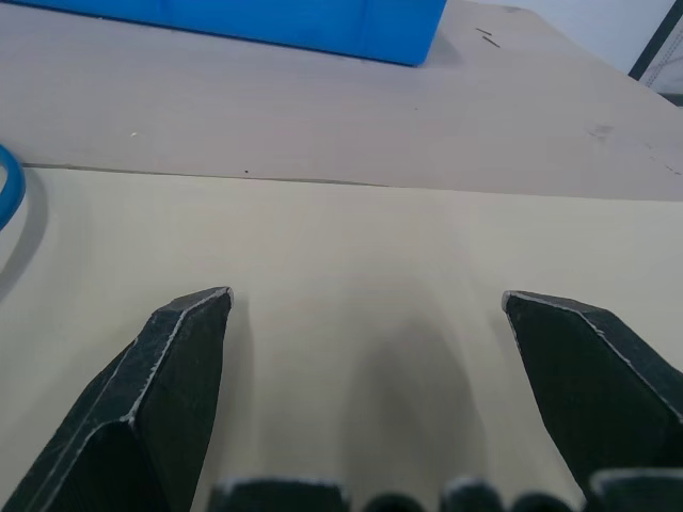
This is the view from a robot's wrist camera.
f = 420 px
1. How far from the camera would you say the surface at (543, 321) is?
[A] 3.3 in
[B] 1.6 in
A
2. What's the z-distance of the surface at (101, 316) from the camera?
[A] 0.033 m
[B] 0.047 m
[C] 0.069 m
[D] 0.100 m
D
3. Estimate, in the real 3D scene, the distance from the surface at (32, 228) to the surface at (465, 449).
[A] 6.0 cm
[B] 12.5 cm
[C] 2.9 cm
B
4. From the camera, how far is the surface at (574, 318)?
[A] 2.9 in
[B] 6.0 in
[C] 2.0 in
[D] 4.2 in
A
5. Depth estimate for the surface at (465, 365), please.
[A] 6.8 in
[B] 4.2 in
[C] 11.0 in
B
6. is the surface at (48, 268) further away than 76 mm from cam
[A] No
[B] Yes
B
